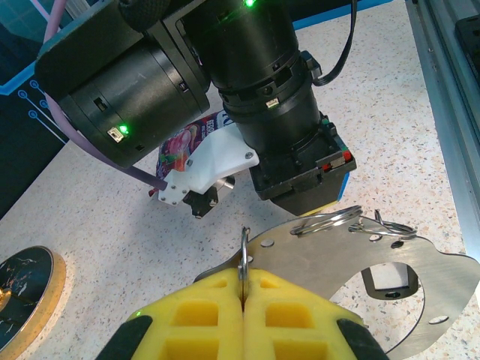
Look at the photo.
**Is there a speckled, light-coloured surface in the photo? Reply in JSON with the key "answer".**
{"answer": "yes"}

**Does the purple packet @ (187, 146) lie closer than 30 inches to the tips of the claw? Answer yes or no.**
Yes

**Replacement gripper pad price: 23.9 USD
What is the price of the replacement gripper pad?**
The replacement gripper pad costs 23.9 USD.

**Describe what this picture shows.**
A black robot arm with green lights reaches over a speckled pale surface, with yellow gripper fingers in the foreground next to a flat metal piece with wire rings.

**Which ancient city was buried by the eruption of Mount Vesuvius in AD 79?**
Pompeii

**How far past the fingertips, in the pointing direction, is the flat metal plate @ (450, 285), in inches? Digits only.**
0.9

